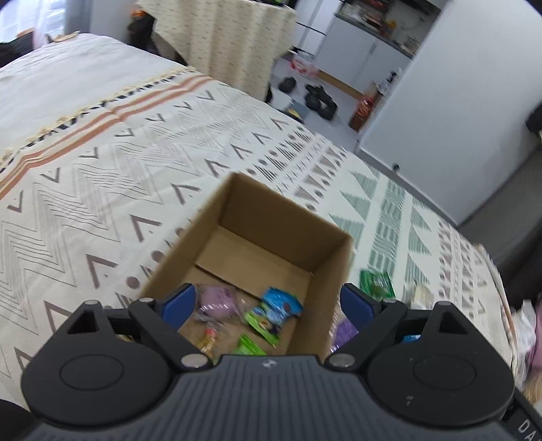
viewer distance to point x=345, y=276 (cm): 23.0
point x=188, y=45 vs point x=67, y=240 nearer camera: point x=67, y=240
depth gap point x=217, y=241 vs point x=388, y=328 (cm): 23.5
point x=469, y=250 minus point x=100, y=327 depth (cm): 45.4
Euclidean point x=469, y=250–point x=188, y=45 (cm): 103.5
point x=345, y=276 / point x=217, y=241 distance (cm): 15.9
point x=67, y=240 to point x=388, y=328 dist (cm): 33.6
